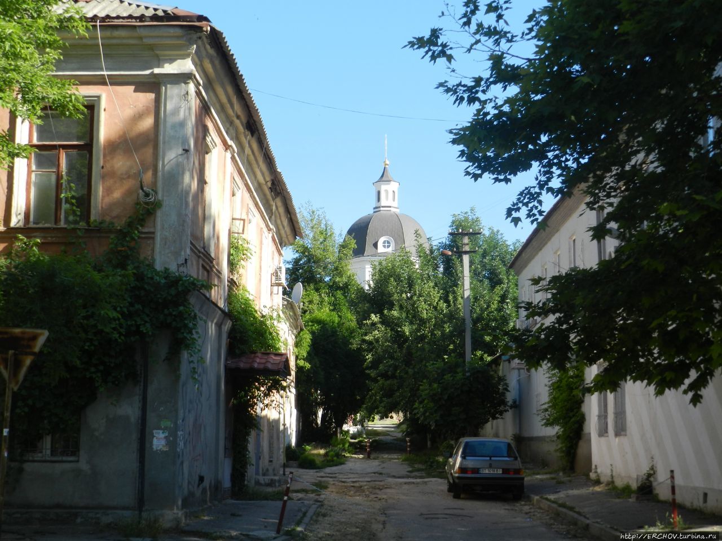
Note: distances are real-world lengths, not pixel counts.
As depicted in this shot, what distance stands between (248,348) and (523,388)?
1992cm

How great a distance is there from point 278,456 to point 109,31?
15.6m

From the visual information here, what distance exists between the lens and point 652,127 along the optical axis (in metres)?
10.7

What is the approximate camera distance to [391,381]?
1612 inches

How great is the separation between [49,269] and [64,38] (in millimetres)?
4382

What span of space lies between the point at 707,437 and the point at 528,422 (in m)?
20.0

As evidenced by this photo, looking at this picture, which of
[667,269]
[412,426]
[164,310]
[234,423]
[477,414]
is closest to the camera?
[667,269]

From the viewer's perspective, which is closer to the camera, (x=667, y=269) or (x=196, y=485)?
(x=667, y=269)

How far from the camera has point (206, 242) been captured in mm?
15812

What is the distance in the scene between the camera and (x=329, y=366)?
48656 millimetres

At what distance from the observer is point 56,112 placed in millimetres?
13977

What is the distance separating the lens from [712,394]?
563 inches

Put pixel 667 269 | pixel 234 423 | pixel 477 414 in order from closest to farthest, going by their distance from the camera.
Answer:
1. pixel 667 269
2. pixel 234 423
3. pixel 477 414

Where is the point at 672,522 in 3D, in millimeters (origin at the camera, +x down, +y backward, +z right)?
(3709, -12586, 4582)

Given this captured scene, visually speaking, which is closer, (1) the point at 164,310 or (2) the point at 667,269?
(2) the point at 667,269

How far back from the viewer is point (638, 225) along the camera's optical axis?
10922 mm

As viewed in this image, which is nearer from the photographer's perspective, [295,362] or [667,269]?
[667,269]

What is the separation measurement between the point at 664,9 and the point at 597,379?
492 cm

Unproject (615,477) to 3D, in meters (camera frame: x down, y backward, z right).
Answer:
(4.84, -20.02, 5.97)

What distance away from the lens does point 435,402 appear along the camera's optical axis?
105 ft

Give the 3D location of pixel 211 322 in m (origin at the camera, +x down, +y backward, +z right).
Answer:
(0.96, -15.79, -2.77)

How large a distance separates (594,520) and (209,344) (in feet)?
24.3

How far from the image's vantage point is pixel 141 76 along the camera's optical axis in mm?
13859
